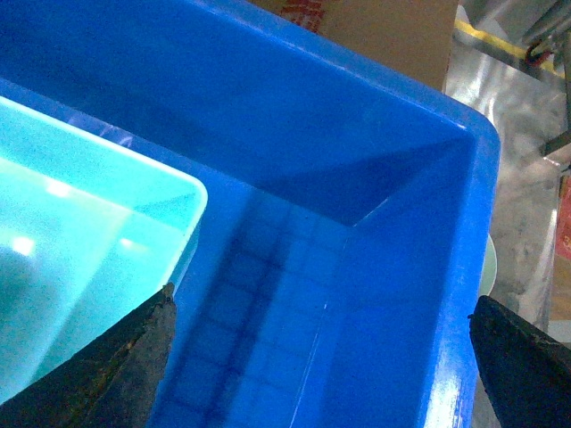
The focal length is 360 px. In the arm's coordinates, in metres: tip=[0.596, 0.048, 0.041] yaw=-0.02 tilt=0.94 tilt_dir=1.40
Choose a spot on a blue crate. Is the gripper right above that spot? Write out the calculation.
Blue crate: pixel (326, 296)
Where the gripper would land: (253, 346)
Gap right in the image ≈ 0.059 m
Gap up in the image ≈ 0.042 m
Image right, in the arm's axes = (cos(yaw), sin(yaw)) = (cos(-0.02), sin(-0.02)) = (1.000, -0.020)
Image up, in the arm's axes = (-sin(yaw), cos(yaw)) = (0.020, 1.000)
Move = gap right · image right + gap up · image up = 0.059 · (1.000, -0.020) + 0.042 · (0.020, 1.000) = (0.060, 0.041) m
New position = tip + move = (0.596, 0.048) + (0.060, 0.041) = (0.656, 0.089) m
Length of the move = √(0.060² + 0.041²) = 0.073 m
Lined up (within 0.02 m)? 0.073 ≥ 0.02, so no
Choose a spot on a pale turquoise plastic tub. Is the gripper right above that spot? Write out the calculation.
Pale turquoise plastic tub: pixel (100, 220)
Where the gripper would land: (253, 346)
Gap right in the image ≈ -0.126 m
Gap up in the image ≈ 0.088 m
Image right, in the arm's axes = (cos(yaw), sin(yaw)) = (cos(-0.02), sin(-0.02)) = (1.000, -0.020)
Image up, in the arm's axes = (-sin(yaw), cos(yaw)) = (0.020, 1.000)
Move = gap right · image right + gap up · image up = -0.126 · (1.000, -0.020) + 0.088 · (0.020, 1.000) = (-0.124, 0.091) m
New position = tip + move = (0.596, 0.048) + (-0.124, 0.091) = (0.472, 0.139) m
Length of the move = √((-0.124)² + 0.091²) = 0.154 m
Lined up (within 0.02 m)? 0.154 ≥ 0.02, so no
